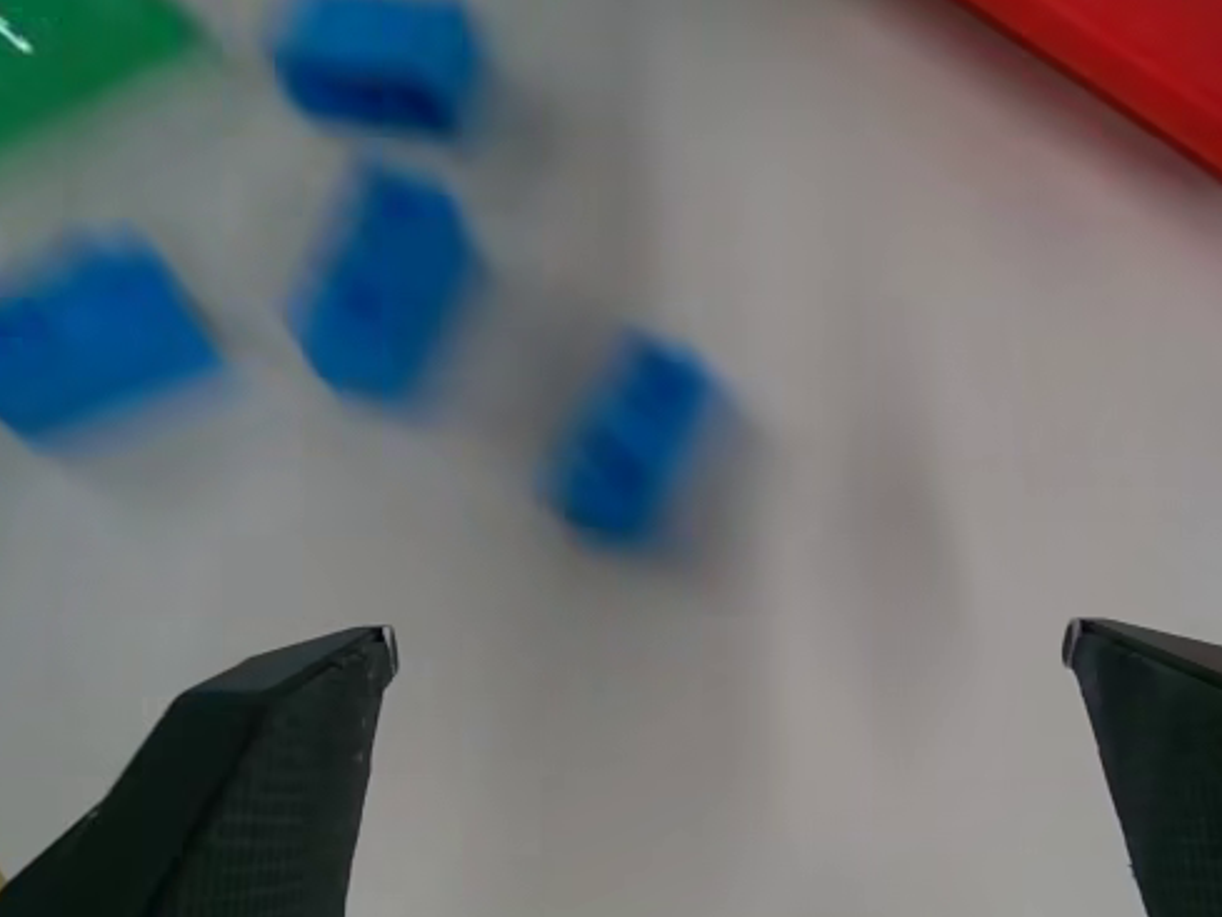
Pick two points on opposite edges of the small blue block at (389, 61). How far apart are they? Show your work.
True size ~ 3.9 cm
Edge pixels: (275, 53), (482, 68)
Apparent size = sqrt((482 - 275)**2 + (68 - 53)**2) = 208 px
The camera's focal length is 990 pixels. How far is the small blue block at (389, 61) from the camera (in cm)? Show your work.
Distance from the camera = focal length * true size / apparent size = 990 * 3.9 / 208 = 18.6 cm
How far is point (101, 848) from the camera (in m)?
0.06
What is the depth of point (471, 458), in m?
0.18
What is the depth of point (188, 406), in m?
0.18
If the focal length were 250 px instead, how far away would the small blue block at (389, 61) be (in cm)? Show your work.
Distance from the camera = focal length * true size / apparent size = 250 * 3.9 / 208 = 4.7 cm
